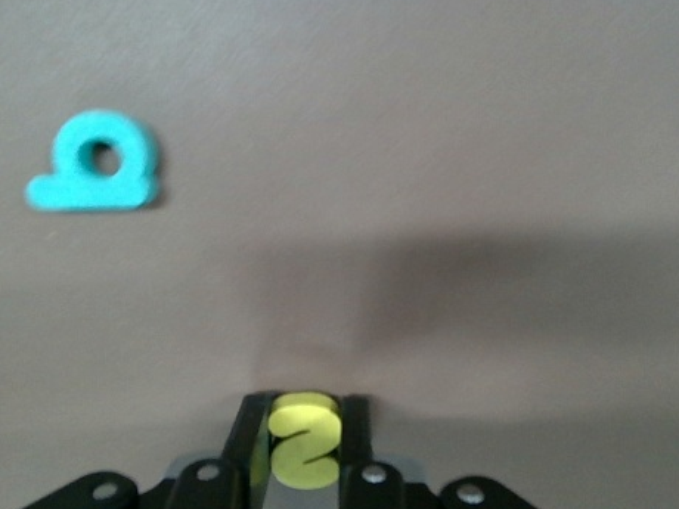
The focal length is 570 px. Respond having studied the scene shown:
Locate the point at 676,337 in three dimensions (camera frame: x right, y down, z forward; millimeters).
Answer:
(91, 22, 154)

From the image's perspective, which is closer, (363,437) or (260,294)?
(363,437)

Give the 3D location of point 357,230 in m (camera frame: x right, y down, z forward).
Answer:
(0.005, -0.007, 0.155)

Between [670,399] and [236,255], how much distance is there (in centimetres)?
12.6

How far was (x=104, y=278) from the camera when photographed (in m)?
0.163

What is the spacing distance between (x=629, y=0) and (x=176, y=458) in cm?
17.6

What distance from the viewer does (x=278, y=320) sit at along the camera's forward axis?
16.1cm

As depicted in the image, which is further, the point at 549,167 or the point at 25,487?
the point at 25,487

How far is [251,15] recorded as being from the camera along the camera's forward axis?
145 mm

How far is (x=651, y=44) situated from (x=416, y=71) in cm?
5.9

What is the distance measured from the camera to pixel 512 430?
0.534 feet

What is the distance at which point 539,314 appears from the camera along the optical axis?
0.510 ft

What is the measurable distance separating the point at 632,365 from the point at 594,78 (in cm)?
7.8

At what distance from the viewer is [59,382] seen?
170 millimetres

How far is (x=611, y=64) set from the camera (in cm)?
14.1

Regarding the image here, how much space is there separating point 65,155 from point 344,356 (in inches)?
3.60

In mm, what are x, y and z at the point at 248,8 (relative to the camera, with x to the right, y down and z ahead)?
(-23, -64, 145)

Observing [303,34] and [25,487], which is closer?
[303,34]

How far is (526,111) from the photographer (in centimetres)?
14.5

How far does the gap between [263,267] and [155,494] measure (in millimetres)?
62

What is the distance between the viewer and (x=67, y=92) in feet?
0.502
